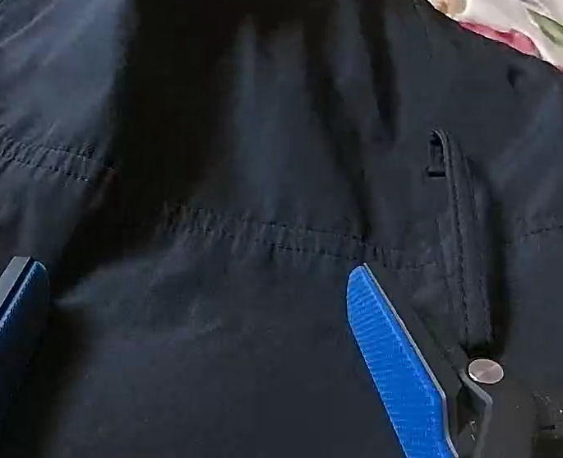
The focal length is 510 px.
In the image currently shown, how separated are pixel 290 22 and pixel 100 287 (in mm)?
141

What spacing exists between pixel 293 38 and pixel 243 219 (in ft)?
0.300

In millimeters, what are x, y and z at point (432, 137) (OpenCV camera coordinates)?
(58, -33, 186)

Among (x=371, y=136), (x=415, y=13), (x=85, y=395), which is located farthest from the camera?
(x=415, y=13)

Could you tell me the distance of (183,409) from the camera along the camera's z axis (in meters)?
0.113

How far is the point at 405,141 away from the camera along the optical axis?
185 mm

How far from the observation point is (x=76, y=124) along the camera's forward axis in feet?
0.504

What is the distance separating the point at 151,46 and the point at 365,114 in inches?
3.31

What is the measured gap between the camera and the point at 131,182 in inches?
5.95

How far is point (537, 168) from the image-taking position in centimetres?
18.2

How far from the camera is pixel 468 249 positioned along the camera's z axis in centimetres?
15.3

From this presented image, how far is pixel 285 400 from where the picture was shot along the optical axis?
121 millimetres

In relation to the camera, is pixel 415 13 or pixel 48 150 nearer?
pixel 48 150

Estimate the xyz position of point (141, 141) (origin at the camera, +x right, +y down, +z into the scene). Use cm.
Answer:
(-4.5, -2.8, 15.8)

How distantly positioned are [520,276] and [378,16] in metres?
0.136

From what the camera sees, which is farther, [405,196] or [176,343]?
[405,196]

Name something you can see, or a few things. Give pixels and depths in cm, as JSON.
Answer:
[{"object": "black folded trousers", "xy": [203, 153], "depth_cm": 16.6}]

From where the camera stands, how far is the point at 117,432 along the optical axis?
10.6cm
